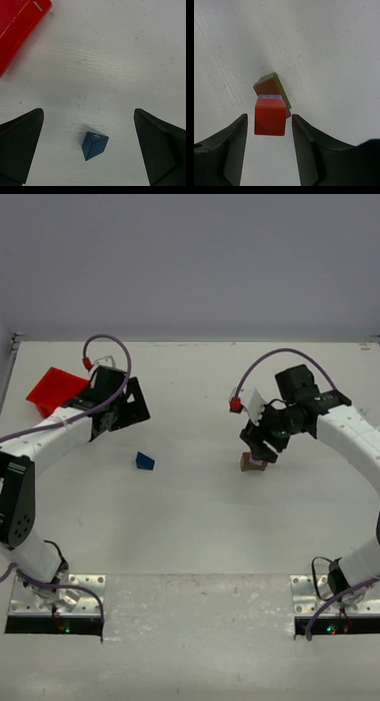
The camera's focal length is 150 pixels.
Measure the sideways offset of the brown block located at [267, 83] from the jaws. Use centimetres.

left by 0.5 cm

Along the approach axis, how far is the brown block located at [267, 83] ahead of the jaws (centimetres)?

5.6 cm

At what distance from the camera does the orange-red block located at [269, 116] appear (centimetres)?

14.1 cm

